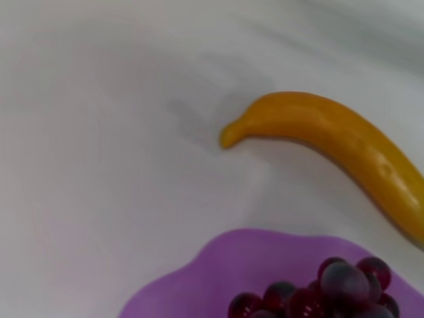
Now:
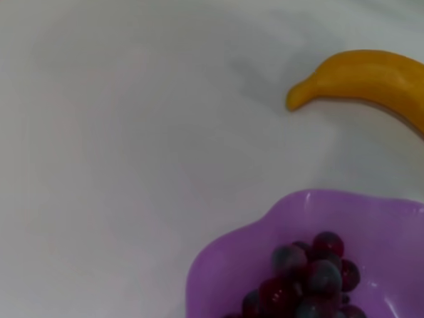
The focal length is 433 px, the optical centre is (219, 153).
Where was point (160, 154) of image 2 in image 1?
[94, 196]
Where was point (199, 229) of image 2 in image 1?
[132, 271]
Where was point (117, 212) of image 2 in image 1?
[47, 258]
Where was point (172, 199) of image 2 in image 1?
[106, 242]
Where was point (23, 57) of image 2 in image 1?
out of view
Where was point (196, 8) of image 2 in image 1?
[132, 50]
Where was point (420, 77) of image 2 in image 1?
[339, 117]
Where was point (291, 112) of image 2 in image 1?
[225, 150]
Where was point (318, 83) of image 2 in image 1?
[248, 123]
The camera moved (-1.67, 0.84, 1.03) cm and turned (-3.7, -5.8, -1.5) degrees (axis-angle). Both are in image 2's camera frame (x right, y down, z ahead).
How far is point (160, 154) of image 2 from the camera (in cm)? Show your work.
Same point in image 1: (94, 196)
Lens distortion: small
Without the rotation = (94, 196) rotated by (3.7, 5.8, 1.5) degrees = (140, 165)
Parallax in x = 140 − 160 = -20 px
Pixels from centre = 140 − 219 = -79 px
Depth = (focal length × move right − pixels from centre × move ahead) / parallax = (433 × (-1.67) − (-79) × 1.03) / (-20) = (-723.11 − (-81.37)) / (-20) = -641.74 / (-20) = 32.1 cm
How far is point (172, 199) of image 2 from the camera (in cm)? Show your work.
Same point in image 1: (106, 242)
Lens distortion: small
Without the rotation = (106, 242) rotated by (3.7, 5.8, 1.5) degrees = (151, 209)
Parallax in x = 151 − 172 = -21 px
Pixels from centre = 151 − 219 = -68 px
Depth = (focal length × move right − pixels from centre × move ahead) / parallax = (433 × (-1.67) − (-68) × 1.03) / (-21) = (-723.11 − (-70.04)) / (-21) = -653.07 / (-21) = 31.1 cm
